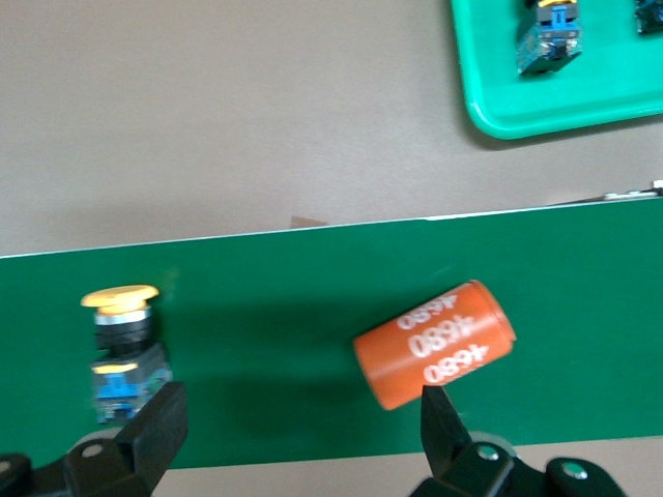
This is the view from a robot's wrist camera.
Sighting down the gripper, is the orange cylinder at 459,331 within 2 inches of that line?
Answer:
No
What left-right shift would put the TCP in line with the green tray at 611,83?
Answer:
8.9 inches to the right
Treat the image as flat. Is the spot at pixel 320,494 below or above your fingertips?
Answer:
Below
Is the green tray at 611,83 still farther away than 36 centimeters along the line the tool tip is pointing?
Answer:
No
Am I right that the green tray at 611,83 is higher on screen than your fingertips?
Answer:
Yes
